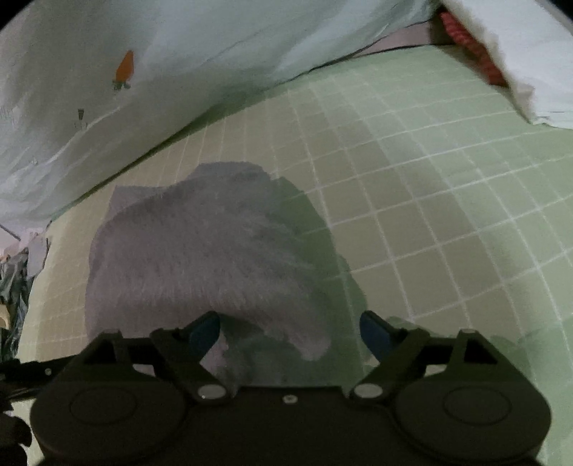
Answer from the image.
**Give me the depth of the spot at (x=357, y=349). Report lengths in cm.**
16.0 centimetres from the camera.

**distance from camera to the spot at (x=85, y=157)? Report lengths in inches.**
About 14.4 inches.

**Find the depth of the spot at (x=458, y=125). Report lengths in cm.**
22.7 centimetres or so.

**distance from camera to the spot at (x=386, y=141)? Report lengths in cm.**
Looks like 24.6 centimetres.

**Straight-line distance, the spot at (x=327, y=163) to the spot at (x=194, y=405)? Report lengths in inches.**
Approximately 9.6 inches.

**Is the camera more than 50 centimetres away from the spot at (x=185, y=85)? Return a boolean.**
False

